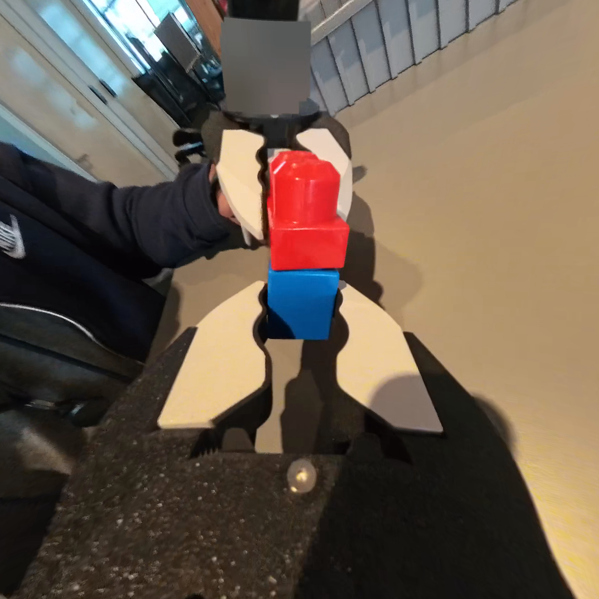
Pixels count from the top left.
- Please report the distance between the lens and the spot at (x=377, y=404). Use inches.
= 2.7
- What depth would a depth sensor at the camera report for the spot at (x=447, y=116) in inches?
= 10.2
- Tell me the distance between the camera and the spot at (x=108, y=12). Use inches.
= 149.0
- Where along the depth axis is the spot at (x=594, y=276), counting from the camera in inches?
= 5.2
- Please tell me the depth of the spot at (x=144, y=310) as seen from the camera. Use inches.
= 13.8
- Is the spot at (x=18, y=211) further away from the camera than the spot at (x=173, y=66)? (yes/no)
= No.
